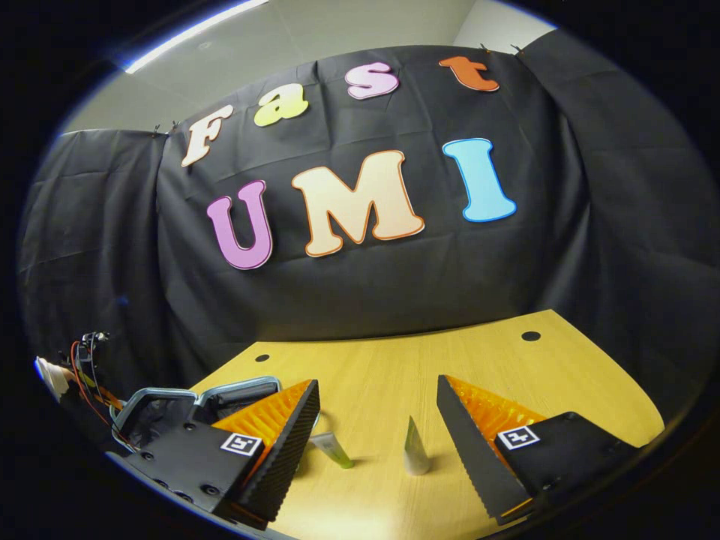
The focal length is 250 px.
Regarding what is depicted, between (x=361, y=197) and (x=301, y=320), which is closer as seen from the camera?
(x=361, y=197)

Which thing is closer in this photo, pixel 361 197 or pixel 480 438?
pixel 480 438

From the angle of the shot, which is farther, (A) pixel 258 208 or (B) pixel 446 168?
(A) pixel 258 208

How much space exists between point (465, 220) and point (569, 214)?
396mm

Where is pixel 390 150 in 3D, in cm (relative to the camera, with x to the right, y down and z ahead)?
(8.9, -42.9, 67.0)

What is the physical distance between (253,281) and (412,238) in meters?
0.55

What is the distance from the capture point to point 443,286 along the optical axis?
2.229 ft

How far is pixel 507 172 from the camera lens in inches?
23.02

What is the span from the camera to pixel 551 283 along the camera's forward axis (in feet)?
2.01

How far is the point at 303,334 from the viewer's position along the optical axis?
82.2cm

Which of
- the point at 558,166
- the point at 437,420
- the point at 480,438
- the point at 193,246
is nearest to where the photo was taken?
the point at 480,438

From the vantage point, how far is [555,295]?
60.9 centimetres

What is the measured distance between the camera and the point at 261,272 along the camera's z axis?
772 mm

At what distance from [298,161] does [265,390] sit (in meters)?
0.76

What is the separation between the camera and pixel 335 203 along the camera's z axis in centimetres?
70.1

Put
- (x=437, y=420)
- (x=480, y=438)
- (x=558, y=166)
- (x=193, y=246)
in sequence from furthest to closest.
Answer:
1. (x=193, y=246)
2. (x=558, y=166)
3. (x=437, y=420)
4. (x=480, y=438)

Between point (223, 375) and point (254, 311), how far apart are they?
0.29 m

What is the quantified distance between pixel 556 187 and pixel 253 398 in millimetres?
1115

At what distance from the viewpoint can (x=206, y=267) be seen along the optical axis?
820 mm

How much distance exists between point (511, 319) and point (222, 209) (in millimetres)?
1083

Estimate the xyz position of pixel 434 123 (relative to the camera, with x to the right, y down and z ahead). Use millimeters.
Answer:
(234, -553, 627)

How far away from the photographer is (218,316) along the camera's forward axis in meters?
0.86

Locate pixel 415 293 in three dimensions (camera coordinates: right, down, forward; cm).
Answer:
(16.4, 8.0, 70.1)
